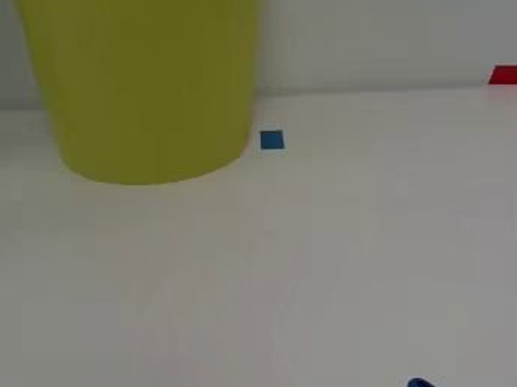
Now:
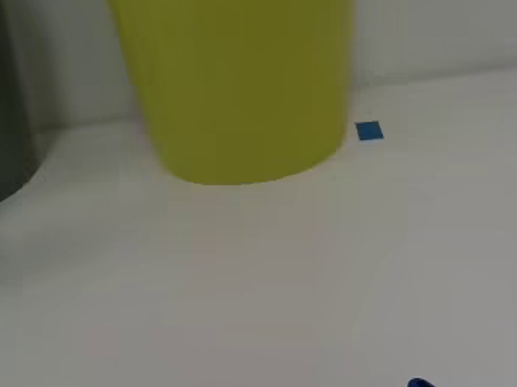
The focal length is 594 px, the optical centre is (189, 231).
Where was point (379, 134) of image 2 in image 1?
[281, 144]
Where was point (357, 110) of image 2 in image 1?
[261, 118]
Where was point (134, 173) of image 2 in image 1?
[34, 166]
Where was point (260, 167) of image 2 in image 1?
[160, 169]
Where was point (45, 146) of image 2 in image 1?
out of view
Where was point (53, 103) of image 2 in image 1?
out of view
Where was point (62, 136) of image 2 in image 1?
out of view
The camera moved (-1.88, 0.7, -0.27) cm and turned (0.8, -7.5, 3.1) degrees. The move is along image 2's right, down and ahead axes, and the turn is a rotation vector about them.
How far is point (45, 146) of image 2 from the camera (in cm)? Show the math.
Same point in image 1: out of view, so can't triangulate
Depth by eye ≈ 58.2 cm
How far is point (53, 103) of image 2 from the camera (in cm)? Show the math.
Same point in image 1: out of view, so can't triangulate
Depth by eye ≈ 61.0 cm
